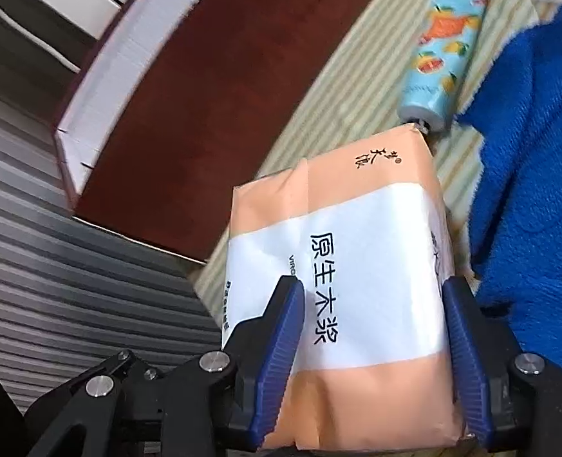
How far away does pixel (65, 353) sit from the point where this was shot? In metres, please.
0.629 metres

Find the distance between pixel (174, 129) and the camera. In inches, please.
8.0 inches

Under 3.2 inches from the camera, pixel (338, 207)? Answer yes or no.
No

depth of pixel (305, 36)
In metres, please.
0.221 metres

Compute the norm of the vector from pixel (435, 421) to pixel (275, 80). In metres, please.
0.197 metres

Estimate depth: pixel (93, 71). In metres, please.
0.310 metres

